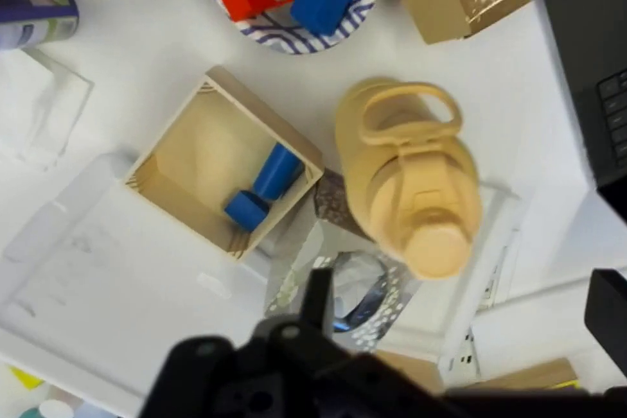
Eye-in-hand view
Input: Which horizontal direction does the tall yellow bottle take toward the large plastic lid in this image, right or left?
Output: left
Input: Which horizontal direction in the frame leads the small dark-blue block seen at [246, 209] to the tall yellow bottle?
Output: right
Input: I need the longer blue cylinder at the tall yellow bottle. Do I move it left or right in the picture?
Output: right
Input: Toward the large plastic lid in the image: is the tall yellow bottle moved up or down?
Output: down
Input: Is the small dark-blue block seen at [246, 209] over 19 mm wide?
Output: yes
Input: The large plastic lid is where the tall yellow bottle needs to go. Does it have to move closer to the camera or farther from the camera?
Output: farther
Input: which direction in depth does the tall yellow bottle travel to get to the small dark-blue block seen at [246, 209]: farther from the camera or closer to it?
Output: farther
